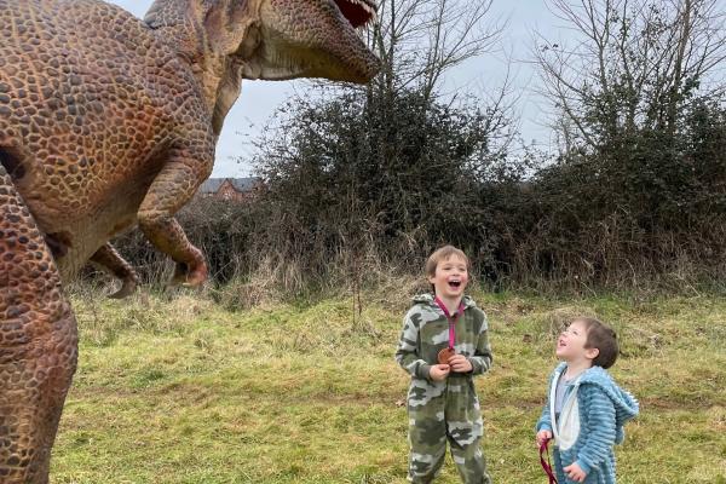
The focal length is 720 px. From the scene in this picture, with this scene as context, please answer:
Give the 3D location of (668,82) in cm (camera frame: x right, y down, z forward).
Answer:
(498, -259, 1177)

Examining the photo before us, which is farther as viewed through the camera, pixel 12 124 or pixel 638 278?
pixel 638 278

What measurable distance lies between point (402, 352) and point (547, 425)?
76 cm

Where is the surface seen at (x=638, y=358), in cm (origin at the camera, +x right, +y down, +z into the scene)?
(274, 116, 720)

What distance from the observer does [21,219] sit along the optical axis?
64.8 inches

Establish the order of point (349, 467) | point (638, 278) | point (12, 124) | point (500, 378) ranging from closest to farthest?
point (12, 124) → point (349, 467) → point (500, 378) → point (638, 278)

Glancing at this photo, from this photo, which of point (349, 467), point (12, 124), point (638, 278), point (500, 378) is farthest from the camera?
point (638, 278)

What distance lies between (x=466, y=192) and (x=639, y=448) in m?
7.20

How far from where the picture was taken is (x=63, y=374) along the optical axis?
1.67 metres

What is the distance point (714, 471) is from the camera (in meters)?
4.24

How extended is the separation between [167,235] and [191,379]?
471 cm

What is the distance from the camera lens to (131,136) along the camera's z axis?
1.94m

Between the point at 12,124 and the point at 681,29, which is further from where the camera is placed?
the point at 681,29

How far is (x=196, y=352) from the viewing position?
7.40 m

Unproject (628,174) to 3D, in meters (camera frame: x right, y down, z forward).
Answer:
(4.10, -1.04, 11.14)

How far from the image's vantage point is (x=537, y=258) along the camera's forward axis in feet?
37.8

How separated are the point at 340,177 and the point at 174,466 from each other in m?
7.59

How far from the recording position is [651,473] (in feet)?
14.2

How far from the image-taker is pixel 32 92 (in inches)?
68.4

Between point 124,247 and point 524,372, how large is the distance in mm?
7710

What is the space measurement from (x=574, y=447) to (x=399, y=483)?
172 cm

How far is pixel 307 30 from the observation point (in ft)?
7.84

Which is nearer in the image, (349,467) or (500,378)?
(349,467)
